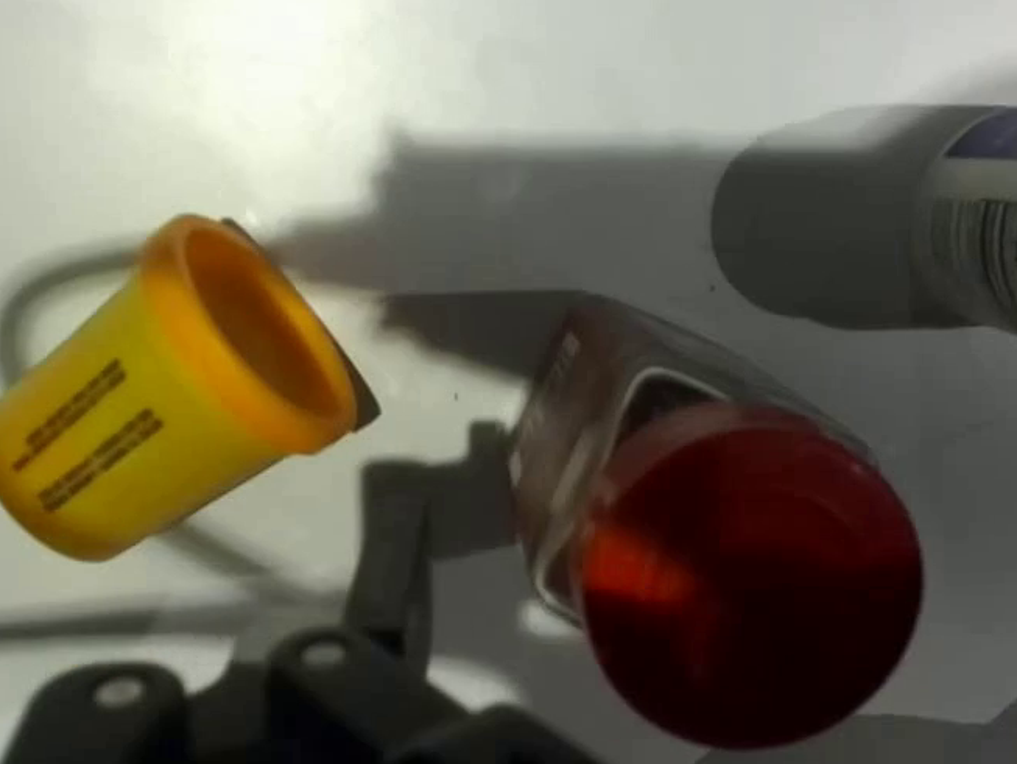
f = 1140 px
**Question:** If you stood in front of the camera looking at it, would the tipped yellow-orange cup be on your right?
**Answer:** yes

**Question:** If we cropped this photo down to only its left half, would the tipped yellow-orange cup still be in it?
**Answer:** yes

